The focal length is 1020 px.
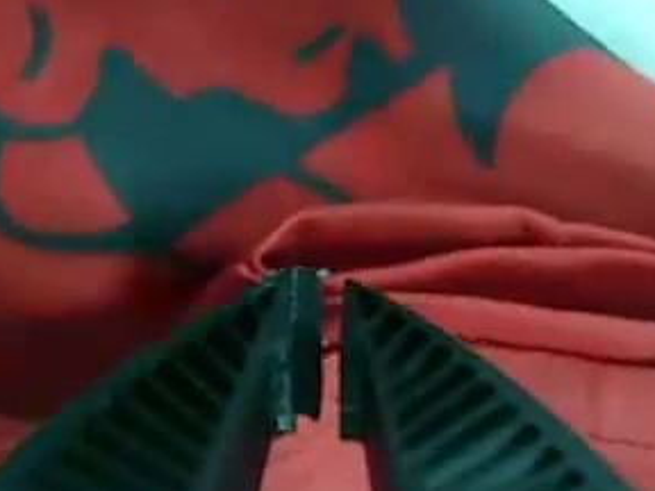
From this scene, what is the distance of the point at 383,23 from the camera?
0.142m

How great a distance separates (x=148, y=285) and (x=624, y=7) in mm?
82

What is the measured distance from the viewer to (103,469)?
98mm

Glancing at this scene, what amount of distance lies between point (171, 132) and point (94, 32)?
0.018m

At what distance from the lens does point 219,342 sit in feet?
0.394

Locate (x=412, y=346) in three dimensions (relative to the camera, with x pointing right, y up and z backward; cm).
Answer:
(1.0, -1.2, -11.8)

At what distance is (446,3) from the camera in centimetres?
14.0

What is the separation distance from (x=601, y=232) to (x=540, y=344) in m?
0.019

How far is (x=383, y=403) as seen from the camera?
108mm

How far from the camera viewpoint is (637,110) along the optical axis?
145 mm

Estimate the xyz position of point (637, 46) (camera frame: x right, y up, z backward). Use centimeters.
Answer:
(4.7, 3.0, -15.2)

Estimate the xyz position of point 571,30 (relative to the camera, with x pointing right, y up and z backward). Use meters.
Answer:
(0.035, 0.031, -0.143)

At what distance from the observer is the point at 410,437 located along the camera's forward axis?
10.2cm

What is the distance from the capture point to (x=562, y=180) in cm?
14.8

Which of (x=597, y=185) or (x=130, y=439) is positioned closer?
(x=130, y=439)

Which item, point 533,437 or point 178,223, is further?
point 178,223

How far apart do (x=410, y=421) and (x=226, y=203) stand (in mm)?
55

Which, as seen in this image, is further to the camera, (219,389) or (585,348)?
(585,348)

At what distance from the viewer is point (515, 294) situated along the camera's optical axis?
0.152m

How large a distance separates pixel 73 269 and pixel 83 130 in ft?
0.066
